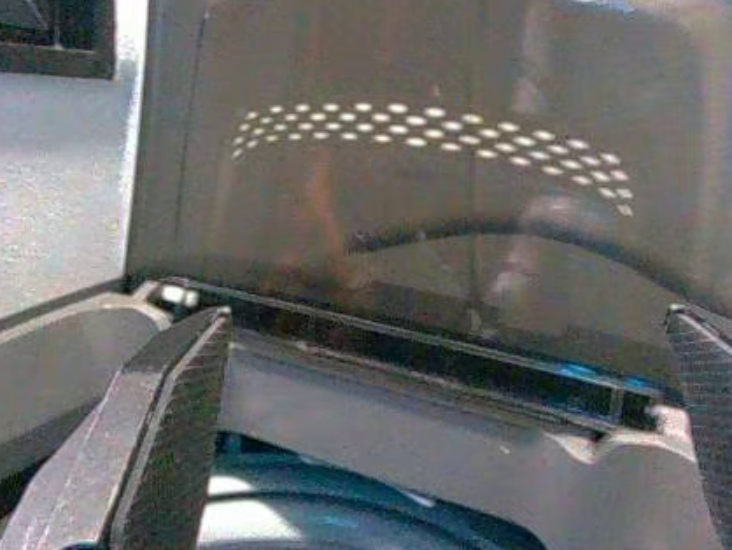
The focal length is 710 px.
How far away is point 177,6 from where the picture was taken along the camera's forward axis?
49.6 cm

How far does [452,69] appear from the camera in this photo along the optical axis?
1.371ft

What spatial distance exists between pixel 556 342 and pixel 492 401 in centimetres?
5.2

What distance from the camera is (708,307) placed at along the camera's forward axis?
0.382 m

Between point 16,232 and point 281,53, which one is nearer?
point 281,53

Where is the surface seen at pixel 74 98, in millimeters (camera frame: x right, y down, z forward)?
(-261, -158, 627)

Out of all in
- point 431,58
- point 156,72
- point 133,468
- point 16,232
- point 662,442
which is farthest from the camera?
point 16,232

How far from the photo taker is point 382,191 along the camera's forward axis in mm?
448

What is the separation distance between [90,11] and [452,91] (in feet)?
1.275

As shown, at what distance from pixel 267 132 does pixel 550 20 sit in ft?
0.647

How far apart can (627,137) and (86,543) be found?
0.372 m

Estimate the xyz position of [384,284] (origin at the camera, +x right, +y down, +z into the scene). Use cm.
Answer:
(1.2, 0.6, 45.7)

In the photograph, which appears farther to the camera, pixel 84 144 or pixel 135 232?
pixel 84 144

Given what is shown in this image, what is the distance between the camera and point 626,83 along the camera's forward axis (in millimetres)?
381

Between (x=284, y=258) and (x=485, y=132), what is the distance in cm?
16.2

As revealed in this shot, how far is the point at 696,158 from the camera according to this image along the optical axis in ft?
1.218

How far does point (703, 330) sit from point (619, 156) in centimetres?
30.7

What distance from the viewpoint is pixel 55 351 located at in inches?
18.31

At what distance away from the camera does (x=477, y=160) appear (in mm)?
419

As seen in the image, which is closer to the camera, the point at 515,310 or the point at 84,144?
the point at 515,310

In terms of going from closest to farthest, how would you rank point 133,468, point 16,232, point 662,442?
point 133,468 → point 662,442 → point 16,232

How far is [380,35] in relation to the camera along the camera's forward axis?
17.08 inches

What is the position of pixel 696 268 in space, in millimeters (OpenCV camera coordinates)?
(178, -4, 380)
